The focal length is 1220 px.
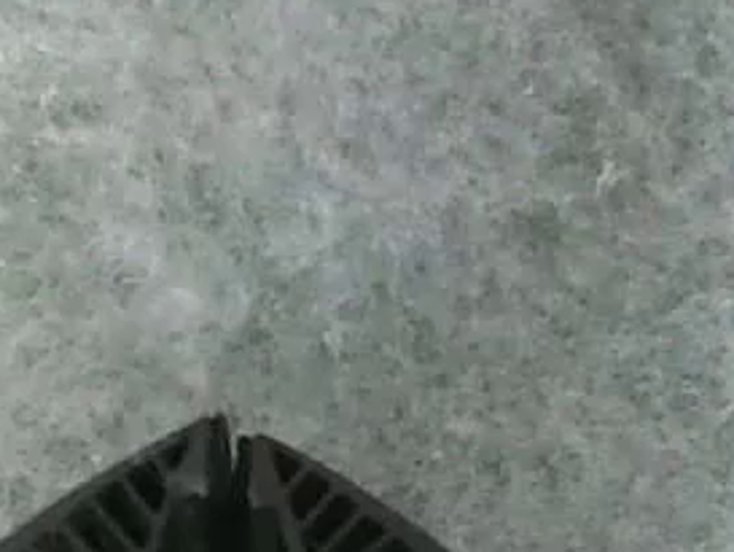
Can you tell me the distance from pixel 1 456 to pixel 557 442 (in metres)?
0.060

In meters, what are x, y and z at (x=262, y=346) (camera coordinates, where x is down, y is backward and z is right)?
(0.008, -0.133, -0.011)

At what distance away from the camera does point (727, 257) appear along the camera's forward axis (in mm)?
141

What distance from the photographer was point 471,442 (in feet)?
0.445

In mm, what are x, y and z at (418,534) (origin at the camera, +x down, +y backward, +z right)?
(23, -108, 4)

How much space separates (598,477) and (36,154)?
71 millimetres

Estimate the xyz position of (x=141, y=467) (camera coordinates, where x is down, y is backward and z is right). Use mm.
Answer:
(18, -116, -22)

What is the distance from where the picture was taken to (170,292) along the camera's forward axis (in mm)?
133

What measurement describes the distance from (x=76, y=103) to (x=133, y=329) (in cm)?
2.6

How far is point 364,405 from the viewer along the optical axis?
134mm

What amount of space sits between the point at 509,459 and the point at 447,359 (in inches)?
0.50

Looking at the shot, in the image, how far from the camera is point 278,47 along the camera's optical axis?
137 mm

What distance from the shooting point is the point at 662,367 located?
0.456ft

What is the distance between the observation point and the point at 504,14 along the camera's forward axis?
140 millimetres

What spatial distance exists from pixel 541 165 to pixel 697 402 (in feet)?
0.103

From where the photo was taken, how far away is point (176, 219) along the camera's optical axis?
0.437 feet

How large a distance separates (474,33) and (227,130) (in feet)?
0.100

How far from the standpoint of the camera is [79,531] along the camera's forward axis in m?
0.110
